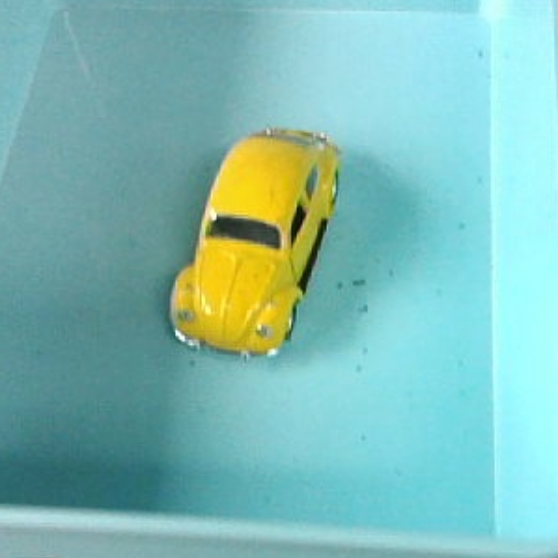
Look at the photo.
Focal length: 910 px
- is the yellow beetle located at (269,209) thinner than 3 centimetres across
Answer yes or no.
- no
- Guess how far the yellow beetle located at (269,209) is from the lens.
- 0.340 metres
